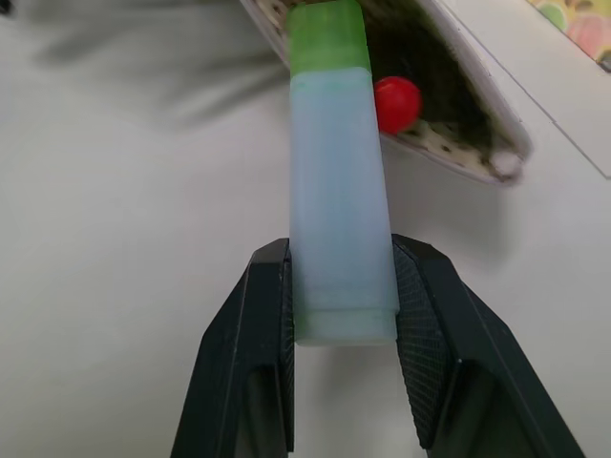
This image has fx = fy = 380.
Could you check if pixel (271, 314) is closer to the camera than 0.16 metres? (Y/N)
Y
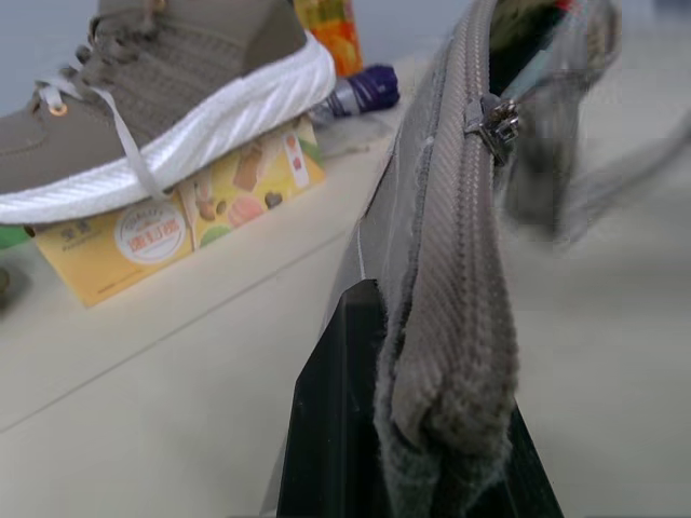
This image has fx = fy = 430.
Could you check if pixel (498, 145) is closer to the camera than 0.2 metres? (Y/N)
Y
